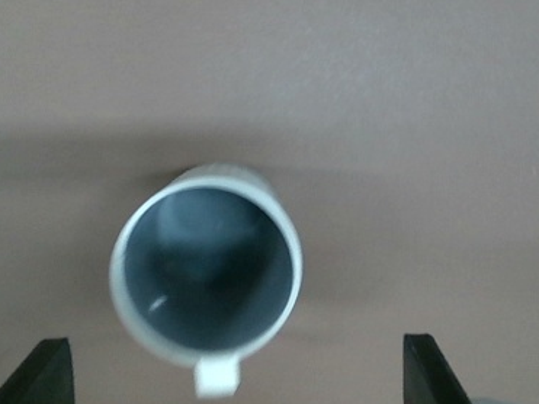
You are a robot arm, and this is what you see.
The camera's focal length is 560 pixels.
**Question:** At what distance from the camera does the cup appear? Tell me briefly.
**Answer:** About 34.1cm.

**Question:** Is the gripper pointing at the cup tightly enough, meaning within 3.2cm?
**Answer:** no

